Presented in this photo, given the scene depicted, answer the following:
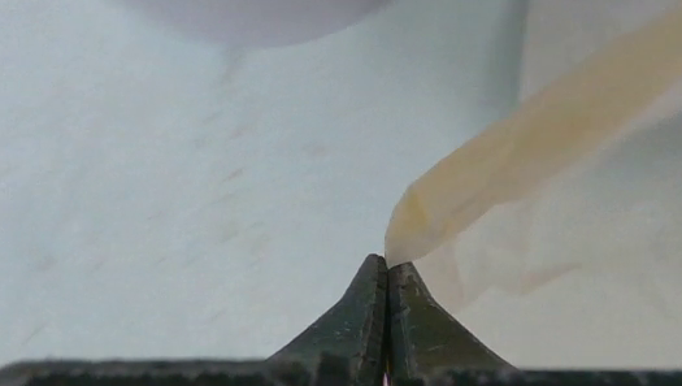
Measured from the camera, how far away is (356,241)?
24.6 cm

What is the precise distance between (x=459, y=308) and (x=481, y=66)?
10.6 cm

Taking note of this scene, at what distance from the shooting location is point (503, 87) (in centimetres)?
24.1

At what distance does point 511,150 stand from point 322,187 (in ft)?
0.276

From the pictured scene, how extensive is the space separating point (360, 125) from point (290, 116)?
3.2cm

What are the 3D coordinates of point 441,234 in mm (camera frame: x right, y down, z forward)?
(44, 18, 241)

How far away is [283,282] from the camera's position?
0.250m

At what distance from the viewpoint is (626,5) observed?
0.232m

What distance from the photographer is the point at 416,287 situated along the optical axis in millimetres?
115

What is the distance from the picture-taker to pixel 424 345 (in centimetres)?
8.5

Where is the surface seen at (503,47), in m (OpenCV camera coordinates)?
(0.072, -0.064, 0.242)

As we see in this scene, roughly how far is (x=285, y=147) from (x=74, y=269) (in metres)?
0.112

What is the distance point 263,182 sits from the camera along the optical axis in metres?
0.255

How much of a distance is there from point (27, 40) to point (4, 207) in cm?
7.9

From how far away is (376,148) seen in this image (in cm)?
24.8

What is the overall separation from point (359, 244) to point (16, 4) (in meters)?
0.201

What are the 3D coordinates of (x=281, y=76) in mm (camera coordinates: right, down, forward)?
(-26, -53, 257)

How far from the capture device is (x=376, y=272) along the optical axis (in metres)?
0.126
